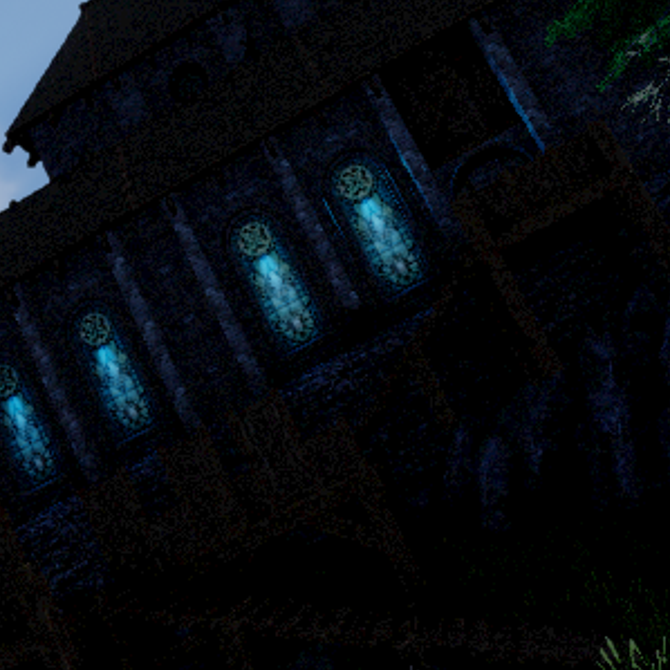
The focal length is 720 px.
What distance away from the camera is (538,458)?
14.8m

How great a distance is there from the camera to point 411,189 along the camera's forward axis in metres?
18.4

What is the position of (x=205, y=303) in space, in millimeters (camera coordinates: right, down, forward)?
(-3466, -739, 18903)

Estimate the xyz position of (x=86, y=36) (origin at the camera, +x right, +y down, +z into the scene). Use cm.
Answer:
(-881, -1034, 2583)

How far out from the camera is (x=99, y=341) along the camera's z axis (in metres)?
19.3

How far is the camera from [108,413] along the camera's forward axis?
62.3ft

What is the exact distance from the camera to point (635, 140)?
17759 millimetres

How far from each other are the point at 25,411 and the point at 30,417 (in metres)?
0.23

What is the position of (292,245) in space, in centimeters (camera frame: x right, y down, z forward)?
(-114, -222, 1867)

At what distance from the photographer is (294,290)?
18.7 metres

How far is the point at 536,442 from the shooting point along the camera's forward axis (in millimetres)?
14792

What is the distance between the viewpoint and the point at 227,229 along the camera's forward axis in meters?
19.1

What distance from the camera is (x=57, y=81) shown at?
24.4m
